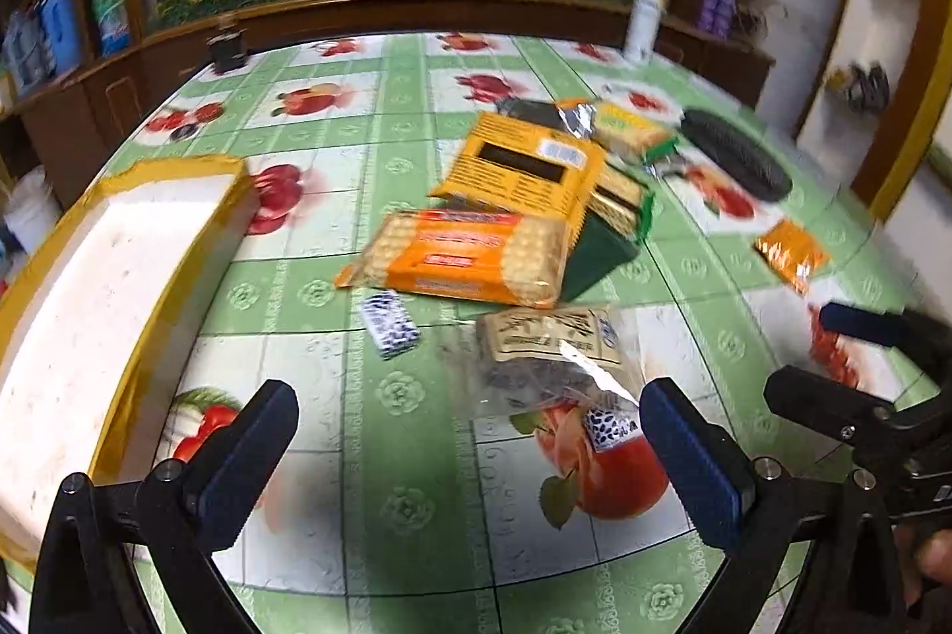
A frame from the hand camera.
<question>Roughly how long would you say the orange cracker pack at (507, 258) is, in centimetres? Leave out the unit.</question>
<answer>11.0</answer>
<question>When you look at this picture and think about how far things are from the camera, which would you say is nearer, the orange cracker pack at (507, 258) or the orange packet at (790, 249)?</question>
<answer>orange cracker pack</answer>
